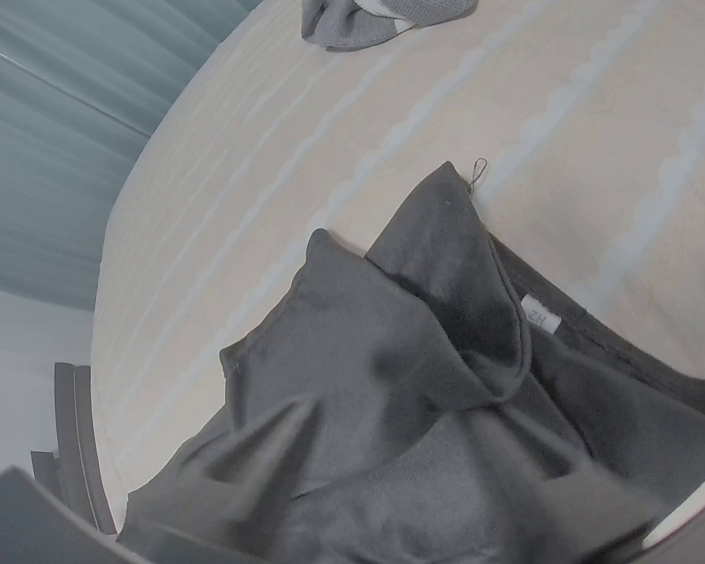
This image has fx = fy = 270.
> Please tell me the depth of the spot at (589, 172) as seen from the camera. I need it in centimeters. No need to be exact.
Approx. 10 cm
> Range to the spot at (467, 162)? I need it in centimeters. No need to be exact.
Approx. 14 cm
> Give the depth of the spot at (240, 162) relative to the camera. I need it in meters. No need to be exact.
Approx. 0.29 m
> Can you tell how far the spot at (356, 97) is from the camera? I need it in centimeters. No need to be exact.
Approx. 20 cm
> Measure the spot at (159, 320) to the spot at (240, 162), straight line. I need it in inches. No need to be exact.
Approx. 10 in
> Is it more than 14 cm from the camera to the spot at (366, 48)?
Yes
